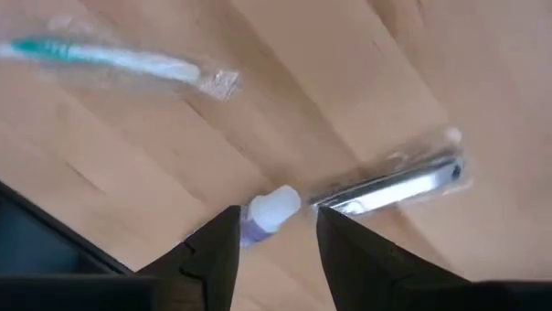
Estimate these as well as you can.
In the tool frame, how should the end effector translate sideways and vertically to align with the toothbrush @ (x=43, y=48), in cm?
The in-plane displacement from the gripper axis to the toothbrush @ (x=43, y=48) amounts to 11.9 centimeters to the left and 5.9 centimeters up.

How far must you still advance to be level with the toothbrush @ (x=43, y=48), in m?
That'd be 0.065 meters.

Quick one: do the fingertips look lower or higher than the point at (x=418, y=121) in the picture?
In the picture, the fingertips appear lower than the point at (x=418, y=121).

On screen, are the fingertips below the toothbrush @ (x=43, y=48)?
Yes.

